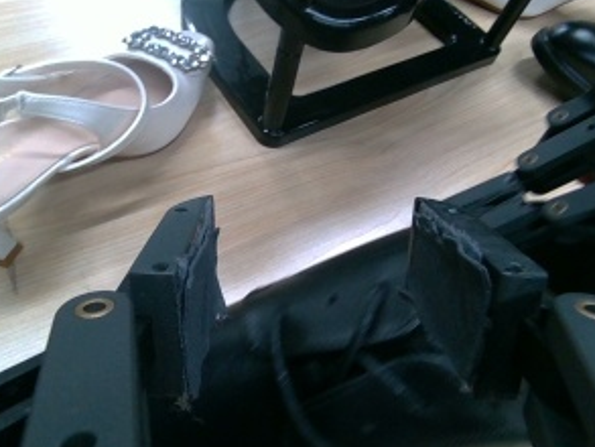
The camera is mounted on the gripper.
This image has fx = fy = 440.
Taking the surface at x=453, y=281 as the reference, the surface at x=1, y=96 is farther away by 12.6 centimeters.
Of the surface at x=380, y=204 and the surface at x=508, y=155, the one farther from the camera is the surface at x=508, y=155.
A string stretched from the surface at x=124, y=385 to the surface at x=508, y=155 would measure 37.9 centimeters.
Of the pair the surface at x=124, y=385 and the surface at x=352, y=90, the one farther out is the surface at x=352, y=90.
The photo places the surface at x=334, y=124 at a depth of 34.7 centimeters.
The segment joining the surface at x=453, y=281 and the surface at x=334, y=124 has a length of 27.3 centimeters.
